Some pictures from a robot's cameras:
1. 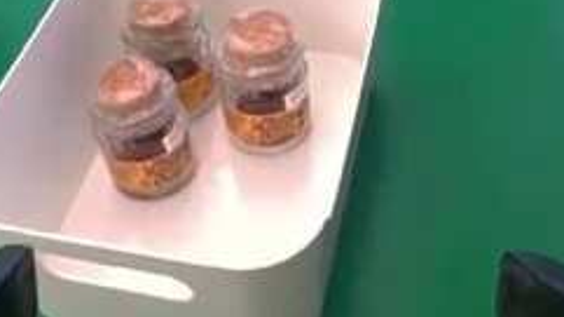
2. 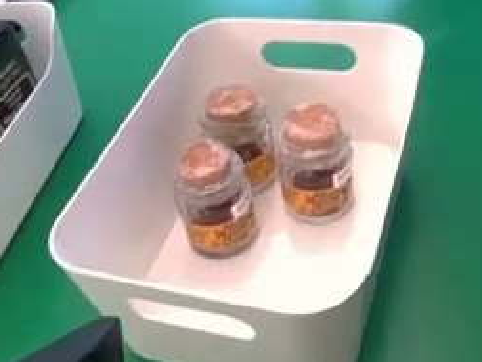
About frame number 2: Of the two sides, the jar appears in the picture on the right.
